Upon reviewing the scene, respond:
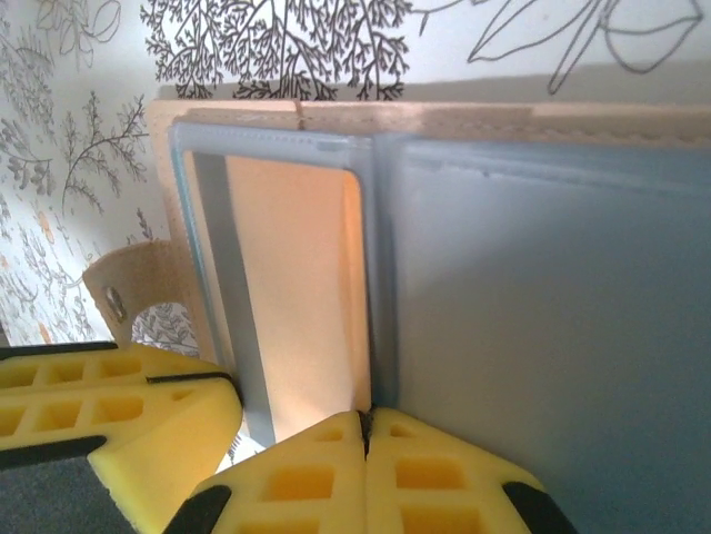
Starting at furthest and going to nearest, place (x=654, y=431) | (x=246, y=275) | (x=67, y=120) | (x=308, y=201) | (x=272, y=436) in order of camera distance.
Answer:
(x=67, y=120)
(x=272, y=436)
(x=246, y=275)
(x=308, y=201)
(x=654, y=431)

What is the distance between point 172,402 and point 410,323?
0.219 ft

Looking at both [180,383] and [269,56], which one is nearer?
[269,56]

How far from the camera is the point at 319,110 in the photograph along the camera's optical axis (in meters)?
0.08

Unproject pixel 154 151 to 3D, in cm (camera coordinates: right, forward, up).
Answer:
(-6.0, 12.7, 3.4)

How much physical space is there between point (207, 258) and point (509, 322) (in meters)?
0.08

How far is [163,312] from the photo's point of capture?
163 mm

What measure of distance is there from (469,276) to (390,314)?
19mm

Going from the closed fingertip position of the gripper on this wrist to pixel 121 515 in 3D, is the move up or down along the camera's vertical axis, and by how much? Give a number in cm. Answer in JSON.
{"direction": "down", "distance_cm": 1.8}

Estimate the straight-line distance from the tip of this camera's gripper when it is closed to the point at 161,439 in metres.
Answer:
0.05

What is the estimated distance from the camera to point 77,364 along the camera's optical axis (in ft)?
0.38

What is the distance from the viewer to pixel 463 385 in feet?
0.24

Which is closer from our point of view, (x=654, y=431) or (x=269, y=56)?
(x=654, y=431)

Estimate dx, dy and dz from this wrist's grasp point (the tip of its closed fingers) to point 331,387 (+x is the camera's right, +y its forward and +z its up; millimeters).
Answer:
(-7, 2, 9)

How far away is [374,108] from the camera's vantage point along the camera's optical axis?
7.4cm

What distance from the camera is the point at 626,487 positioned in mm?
61

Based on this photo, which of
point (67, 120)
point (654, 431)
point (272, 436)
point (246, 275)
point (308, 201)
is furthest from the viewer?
point (67, 120)

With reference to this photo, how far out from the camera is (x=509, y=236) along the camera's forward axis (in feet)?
0.19

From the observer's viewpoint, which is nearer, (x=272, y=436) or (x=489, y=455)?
(x=489, y=455)

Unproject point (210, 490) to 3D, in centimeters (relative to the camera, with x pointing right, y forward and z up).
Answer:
(-2.2, 6.3, -3.3)

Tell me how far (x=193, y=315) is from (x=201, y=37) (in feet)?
0.26

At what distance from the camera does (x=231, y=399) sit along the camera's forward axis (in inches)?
4.73

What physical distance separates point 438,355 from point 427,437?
0.59 inches

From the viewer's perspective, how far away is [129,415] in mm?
107

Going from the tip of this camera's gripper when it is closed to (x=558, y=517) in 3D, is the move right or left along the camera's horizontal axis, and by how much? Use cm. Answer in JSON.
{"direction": "right", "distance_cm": 2.4}

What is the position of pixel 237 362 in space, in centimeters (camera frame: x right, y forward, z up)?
(-3.4, 12.1, -2.7)

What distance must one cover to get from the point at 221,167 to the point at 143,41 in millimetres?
50
